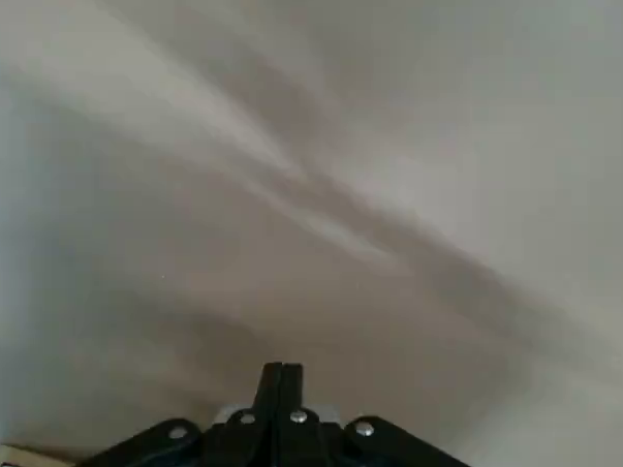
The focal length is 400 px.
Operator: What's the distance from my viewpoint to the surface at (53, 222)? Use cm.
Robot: 20.6 centimeters.
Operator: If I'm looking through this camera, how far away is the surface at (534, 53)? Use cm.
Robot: 16.5 centimeters.
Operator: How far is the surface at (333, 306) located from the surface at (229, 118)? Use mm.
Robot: 116 millimeters.
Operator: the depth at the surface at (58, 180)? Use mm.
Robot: 196 millimeters.
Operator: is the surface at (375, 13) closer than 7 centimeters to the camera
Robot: No.
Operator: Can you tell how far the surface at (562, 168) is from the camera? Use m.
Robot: 0.187 meters.
